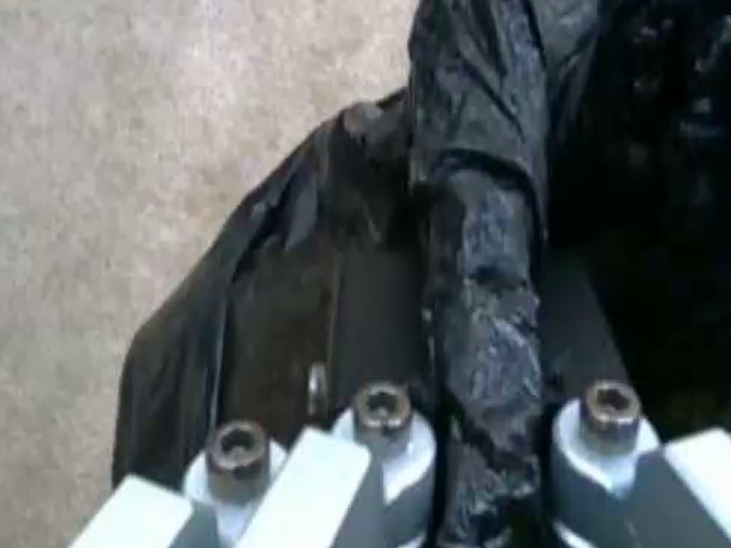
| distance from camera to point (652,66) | 18.0 cm |
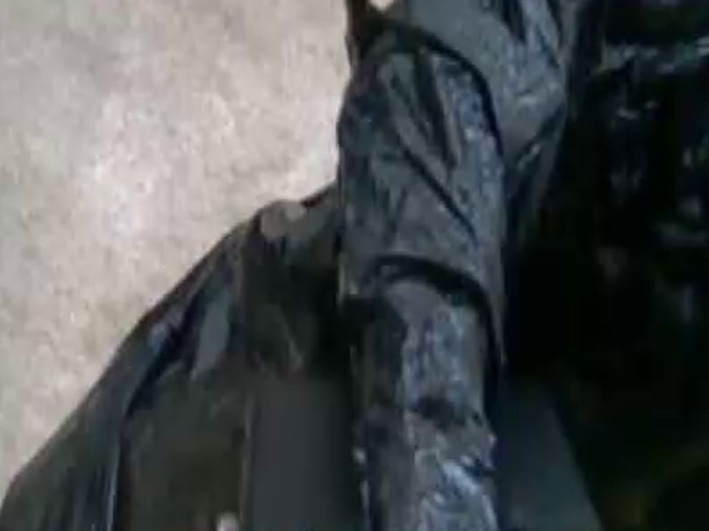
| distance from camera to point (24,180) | 58.0 cm |
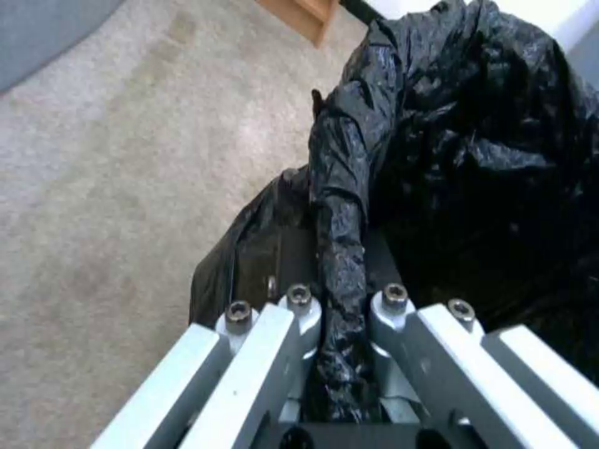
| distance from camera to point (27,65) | 40.4 cm |
